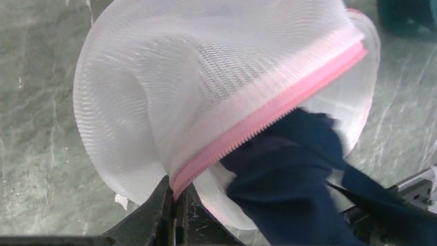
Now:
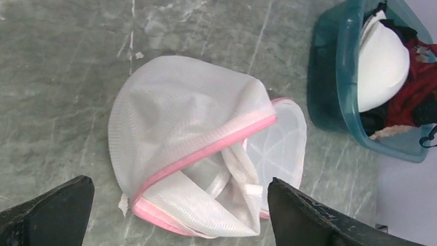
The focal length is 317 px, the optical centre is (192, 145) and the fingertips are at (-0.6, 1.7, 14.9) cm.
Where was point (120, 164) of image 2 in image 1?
[100, 158]
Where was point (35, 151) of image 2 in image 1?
out of view
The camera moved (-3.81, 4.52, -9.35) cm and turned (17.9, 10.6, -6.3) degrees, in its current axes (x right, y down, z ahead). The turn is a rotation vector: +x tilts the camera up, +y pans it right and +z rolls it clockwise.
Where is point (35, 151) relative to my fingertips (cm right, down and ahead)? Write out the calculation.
Same point in image 1: out of view, so can't triangulate
Estimated depth ~ 24.6 cm
Right of the camera = (x - centre x) * depth / focal length = (35 - 192) * 24.6 / 317 = -12.2 cm
Down from the camera = (y - centre y) * depth / focal length = (151 - 145) * 24.6 / 317 = 0.5 cm
Offset = (right, down, depth) - fingertips = (-12.2, 0.5, 24.6) - (-0.6, 1.7, 14.9) = (-11.6, -1.2, 9.7) cm
Between the fingers? no
